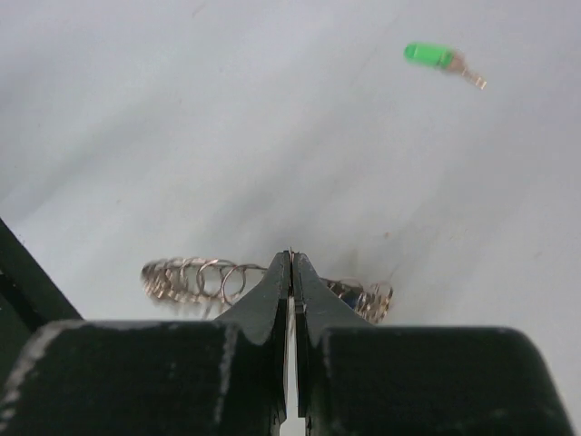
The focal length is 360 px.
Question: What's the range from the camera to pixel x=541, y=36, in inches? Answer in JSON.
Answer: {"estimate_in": 14.8}

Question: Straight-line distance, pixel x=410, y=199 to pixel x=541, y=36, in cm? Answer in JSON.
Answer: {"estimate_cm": 23.6}

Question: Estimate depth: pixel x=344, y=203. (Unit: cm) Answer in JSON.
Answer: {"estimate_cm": 34.1}

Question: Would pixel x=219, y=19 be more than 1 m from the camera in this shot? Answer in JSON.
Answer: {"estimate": false}

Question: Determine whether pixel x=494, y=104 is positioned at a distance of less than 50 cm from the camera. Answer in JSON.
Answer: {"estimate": true}

